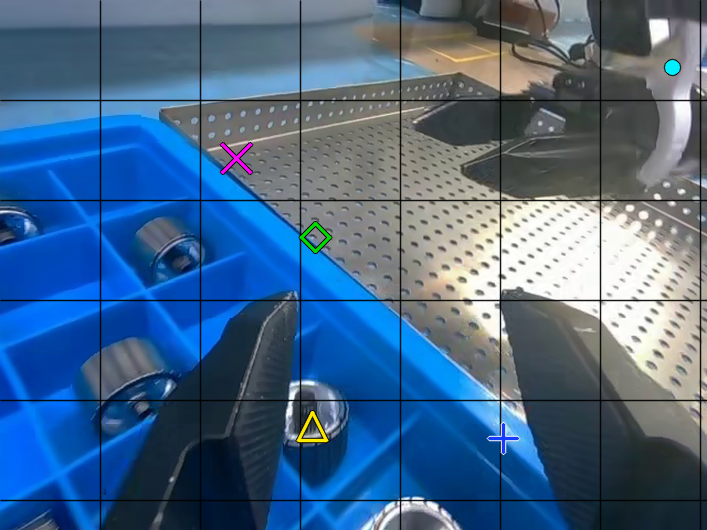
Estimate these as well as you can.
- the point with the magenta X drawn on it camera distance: 0.36 metres
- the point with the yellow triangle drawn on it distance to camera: 0.16 metres
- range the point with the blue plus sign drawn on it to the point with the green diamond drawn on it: 0.19 metres
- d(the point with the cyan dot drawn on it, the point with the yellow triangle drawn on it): 0.22 metres
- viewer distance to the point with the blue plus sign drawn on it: 0.14 metres
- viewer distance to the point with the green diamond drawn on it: 0.30 metres
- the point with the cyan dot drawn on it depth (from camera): 0.19 metres
